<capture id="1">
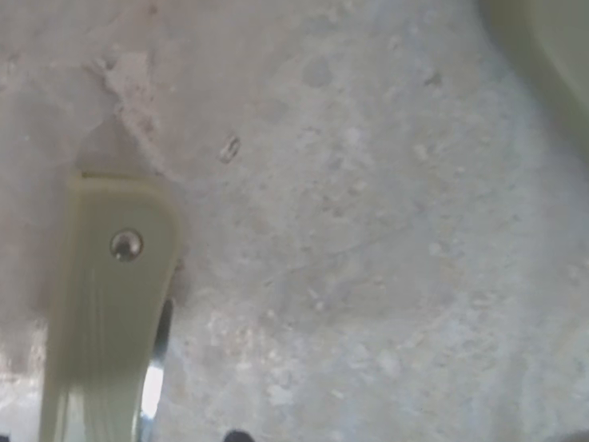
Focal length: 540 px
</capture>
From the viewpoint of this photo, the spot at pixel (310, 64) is 4.0 inches away.
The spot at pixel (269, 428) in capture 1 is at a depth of 5.0 inches.
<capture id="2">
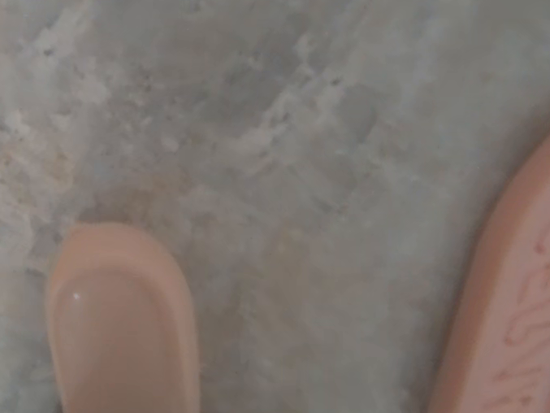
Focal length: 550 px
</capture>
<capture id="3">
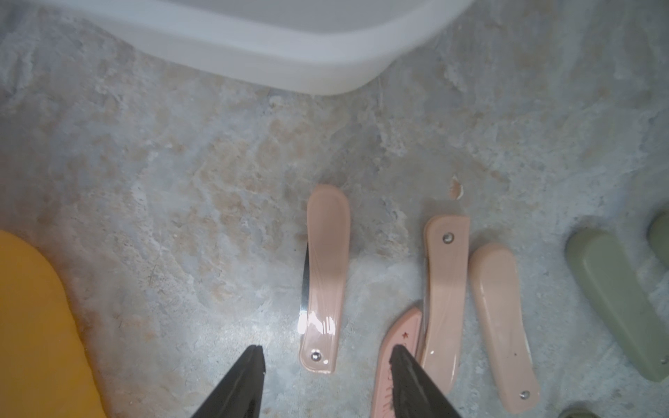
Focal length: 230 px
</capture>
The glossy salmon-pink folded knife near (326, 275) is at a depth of 5.0 inches.
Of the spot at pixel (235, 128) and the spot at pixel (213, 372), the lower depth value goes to the spot at pixel (235, 128).
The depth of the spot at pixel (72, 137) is 4.9 inches.
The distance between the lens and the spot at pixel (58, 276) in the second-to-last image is 3.2 inches.
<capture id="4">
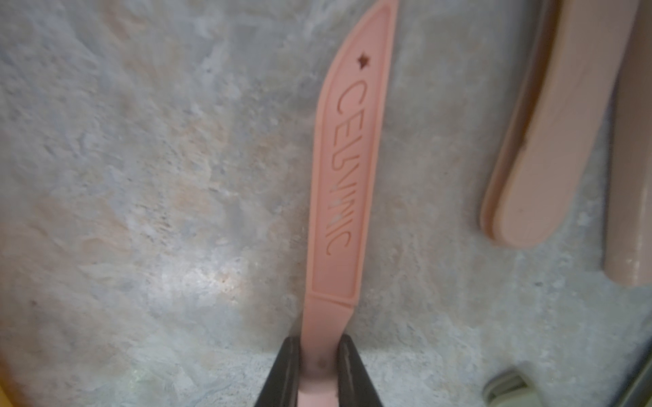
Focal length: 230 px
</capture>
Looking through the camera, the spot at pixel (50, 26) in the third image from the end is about 2.9 inches away.
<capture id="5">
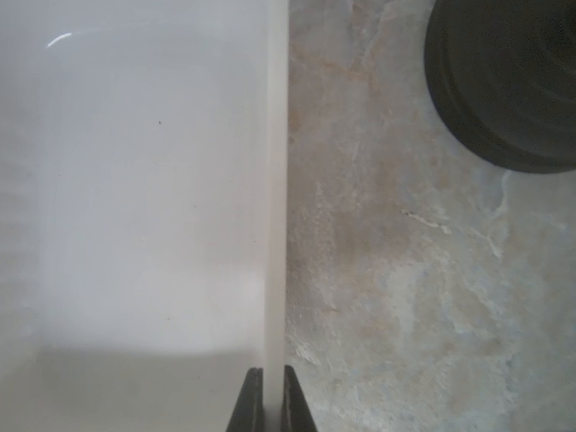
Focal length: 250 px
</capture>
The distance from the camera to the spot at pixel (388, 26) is 5.6 inches.
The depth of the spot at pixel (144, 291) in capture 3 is 5.4 inches.
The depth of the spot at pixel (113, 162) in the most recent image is 5.4 inches.
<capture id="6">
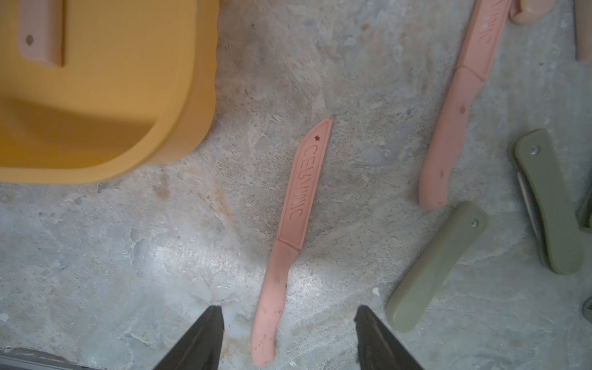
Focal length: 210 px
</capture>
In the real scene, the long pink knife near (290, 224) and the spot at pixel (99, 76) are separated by 6.2 inches, point to point.
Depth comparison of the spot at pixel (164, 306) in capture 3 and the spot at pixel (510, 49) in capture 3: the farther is the spot at pixel (164, 306) in capture 3.
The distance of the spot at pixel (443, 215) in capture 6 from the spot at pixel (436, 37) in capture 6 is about 4.5 inches.
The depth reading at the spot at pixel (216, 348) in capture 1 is 4.6 inches.
